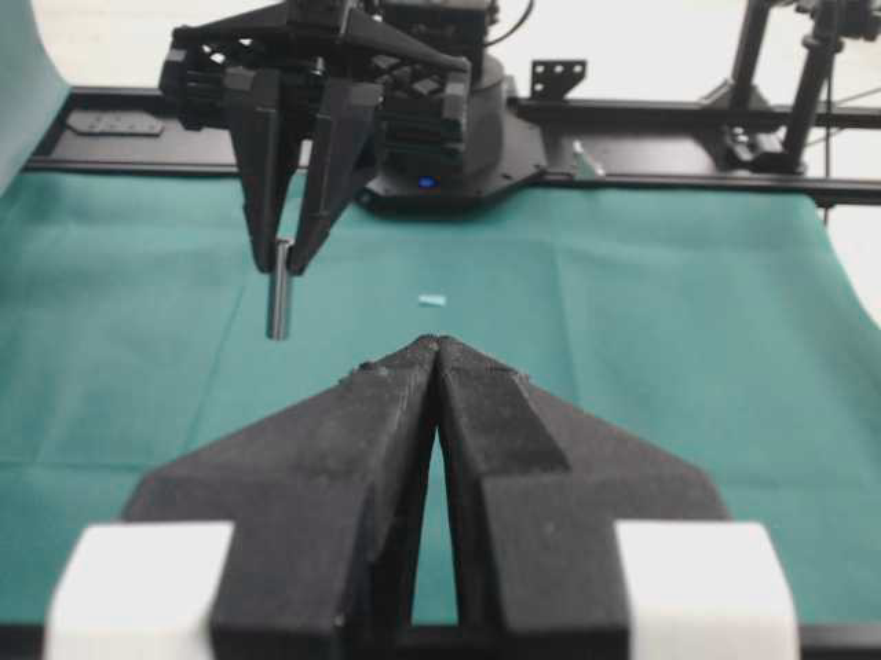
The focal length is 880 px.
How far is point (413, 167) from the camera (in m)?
0.72
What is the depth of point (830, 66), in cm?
79.4
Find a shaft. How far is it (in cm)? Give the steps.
Pixel: (278, 289)
Endpoints: (277, 340), (282, 238)
Size in pixels = √((282 − 277)² + (340 − 238)²) = 102 px
Actual size ≈ 4.1 cm
Distance from the camera = focal length × actual size / size in pixels = 880 × 4.1 / 102 = 35.4 cm
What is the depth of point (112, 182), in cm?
72.3
